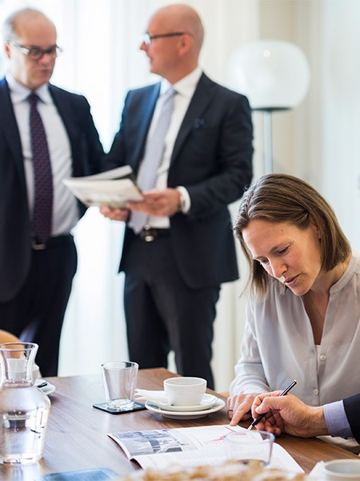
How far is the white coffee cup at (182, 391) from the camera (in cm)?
178.3
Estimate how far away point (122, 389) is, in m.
1.82
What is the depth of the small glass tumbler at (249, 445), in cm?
124.4
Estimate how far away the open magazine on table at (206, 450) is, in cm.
150.0
